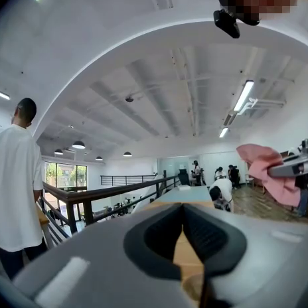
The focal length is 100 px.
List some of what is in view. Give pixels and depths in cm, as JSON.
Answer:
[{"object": "cloth", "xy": [269, 180], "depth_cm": 12.1}]

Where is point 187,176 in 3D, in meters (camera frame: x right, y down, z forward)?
(1.066, 0.772, 3.143)

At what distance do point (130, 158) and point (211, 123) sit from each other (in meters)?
5.538

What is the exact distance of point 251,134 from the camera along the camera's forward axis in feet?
11.103

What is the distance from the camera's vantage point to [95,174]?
7366 mm

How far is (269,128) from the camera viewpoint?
2.109 metres

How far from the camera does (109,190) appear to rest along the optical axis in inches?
37.69

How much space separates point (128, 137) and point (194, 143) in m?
4.163

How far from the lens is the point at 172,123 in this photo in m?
5.187

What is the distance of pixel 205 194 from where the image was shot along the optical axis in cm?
142.8

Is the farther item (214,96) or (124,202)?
(124,202)

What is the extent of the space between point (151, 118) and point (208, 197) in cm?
445.9

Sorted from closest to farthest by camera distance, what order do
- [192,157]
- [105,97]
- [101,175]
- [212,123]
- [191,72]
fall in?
[191,72]
[105,97]
[212,123]
[192,157]
[101,175]

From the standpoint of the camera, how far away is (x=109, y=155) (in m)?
7.730

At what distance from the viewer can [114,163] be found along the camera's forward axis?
291.25 inches

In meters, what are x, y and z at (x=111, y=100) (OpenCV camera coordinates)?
(-1.600, -1.905, 3.422)

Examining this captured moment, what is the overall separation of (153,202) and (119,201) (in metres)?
8.286

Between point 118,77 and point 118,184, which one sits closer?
point 118,77
